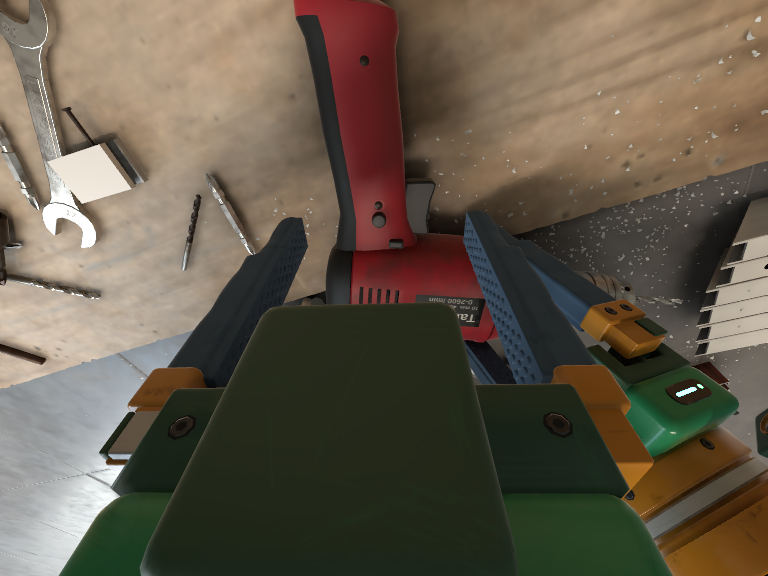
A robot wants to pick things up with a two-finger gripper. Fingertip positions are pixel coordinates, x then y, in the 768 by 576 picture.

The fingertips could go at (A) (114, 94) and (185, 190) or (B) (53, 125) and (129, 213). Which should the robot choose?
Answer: B

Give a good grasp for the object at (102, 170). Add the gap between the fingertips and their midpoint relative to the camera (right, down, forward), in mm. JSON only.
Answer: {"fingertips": [[75, 129], [132, 204]], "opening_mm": 51, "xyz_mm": [-187, -80, 218]}

